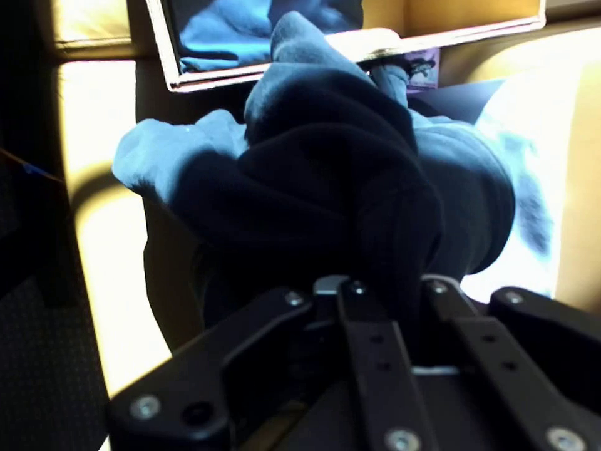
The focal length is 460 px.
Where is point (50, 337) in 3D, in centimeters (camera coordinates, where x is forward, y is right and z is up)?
(113.5, -62.5, -27.9)

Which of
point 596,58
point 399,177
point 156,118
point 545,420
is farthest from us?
point 156,118

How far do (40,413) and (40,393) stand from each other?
0.060 m

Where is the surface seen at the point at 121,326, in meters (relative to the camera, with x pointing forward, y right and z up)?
(0.677, -0.265, -0.149)

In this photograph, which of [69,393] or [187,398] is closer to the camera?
[187,398]

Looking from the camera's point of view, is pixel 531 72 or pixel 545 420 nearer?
pixel 545 420

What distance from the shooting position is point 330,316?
120 millimetres

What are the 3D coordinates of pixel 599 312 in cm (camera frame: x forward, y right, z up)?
(39.3, 25.2, -7.4)

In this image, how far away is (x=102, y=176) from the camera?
613mm

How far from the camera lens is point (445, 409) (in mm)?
88

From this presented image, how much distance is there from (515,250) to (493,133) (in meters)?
0.113

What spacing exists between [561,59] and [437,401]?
396 mm

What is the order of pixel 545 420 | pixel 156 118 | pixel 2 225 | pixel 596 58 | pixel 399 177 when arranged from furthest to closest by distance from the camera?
pixel 2 225, pixel 156 118, pixel 596 58, pixel 399 177, pixel 545 420

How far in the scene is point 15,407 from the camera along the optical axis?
118.5 cm

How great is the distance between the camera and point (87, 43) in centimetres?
57.4

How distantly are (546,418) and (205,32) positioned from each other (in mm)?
523

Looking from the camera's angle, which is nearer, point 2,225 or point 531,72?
point 531,72

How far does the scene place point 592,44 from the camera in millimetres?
371

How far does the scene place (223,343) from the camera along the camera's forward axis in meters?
0.103

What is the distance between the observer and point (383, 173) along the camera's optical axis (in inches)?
5.68

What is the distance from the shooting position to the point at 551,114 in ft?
1.278

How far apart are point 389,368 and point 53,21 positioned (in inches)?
25.18

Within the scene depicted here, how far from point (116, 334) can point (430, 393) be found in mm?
675
